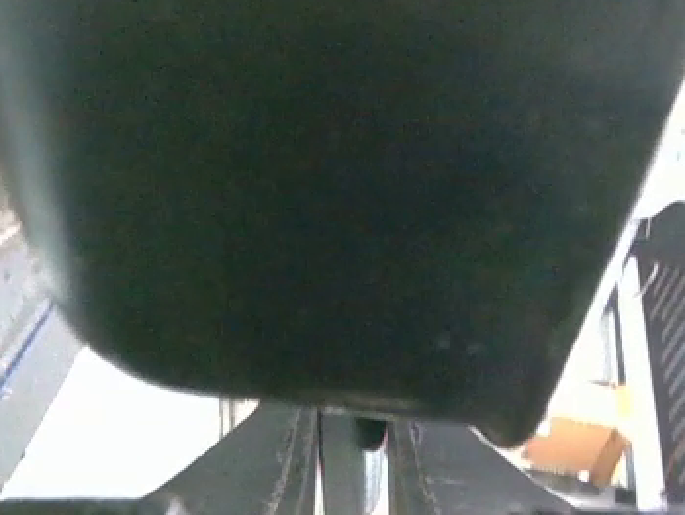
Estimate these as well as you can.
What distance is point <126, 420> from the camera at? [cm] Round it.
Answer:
56 centimetres
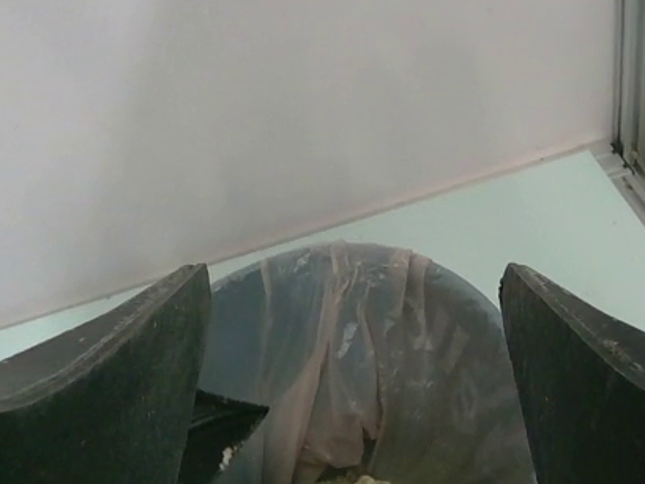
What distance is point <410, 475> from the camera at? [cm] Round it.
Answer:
49 centimetres
